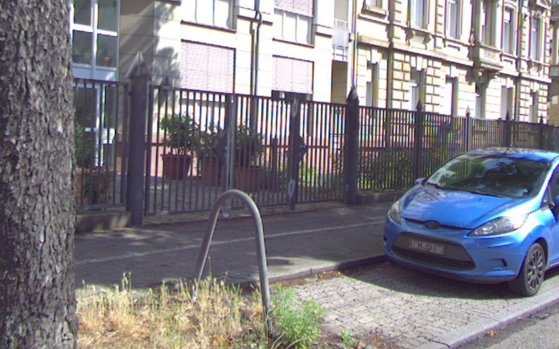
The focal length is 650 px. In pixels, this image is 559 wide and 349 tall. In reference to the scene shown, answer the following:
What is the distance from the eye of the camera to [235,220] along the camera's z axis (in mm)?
10021

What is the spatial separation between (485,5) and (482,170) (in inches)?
934

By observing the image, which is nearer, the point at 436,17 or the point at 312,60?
the point at 312,60

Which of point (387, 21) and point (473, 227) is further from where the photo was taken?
point (387, 21)

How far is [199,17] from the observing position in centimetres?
1784

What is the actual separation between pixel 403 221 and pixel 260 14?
12925 mm

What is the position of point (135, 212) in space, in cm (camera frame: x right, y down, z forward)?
(-204, 52, 906)

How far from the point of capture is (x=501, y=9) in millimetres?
32534

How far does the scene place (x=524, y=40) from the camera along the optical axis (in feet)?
113

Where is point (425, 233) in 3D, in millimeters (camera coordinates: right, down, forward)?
(1545, 602, 7214)

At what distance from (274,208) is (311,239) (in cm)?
311

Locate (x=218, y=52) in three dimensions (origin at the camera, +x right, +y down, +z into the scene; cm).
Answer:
(-176, -334, 1832)

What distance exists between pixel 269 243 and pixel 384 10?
1788 cm

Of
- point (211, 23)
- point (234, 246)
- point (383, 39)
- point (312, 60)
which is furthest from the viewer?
point (383, 39)

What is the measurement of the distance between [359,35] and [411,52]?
344 cm

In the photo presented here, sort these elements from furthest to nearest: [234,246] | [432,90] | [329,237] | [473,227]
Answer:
1. [432,90]
2. [329,237]
3. [234,246]
4. [473,227]

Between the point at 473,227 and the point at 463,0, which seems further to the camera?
the point at 463,0

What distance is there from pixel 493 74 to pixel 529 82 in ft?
13.8

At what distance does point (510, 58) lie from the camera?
111 ft

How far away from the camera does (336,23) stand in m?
22.5

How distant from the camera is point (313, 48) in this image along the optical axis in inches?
847

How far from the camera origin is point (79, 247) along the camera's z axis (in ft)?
24.0

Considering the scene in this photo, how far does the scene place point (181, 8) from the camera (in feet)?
56.0
